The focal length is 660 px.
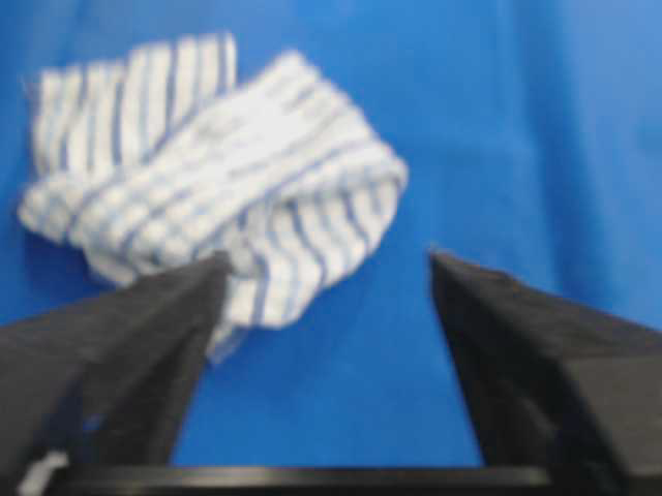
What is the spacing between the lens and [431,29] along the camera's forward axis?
407mm

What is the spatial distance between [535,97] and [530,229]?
96 millimetres

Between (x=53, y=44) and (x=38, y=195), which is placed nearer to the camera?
(x=38, y=195)

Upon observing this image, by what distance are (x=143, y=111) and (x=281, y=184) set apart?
0.088 meters

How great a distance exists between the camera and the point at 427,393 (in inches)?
10.69

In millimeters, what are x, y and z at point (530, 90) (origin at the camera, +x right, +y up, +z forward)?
(121, 88, 376)

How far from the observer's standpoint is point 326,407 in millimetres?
268

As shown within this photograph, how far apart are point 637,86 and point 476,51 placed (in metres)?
0.095

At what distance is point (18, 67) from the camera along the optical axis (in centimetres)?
37.9

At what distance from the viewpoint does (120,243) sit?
28.8 centimetres

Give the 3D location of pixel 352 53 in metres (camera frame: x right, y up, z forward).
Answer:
(0.020, 0.113, 0.392)

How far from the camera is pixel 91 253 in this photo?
0.968ft

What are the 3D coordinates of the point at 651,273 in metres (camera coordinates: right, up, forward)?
(0.155, -0.014, 0.306)

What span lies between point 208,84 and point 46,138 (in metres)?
0.088

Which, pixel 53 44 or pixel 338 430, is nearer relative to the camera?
pixel 338 430

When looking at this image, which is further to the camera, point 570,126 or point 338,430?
point 570,126

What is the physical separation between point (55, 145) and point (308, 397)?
0.597ft

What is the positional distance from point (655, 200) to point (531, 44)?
0.418 feet

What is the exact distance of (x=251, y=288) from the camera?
28.0 cm

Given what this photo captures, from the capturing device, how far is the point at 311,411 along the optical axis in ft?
0.876

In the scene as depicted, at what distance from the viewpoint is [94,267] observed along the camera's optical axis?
29.4cm
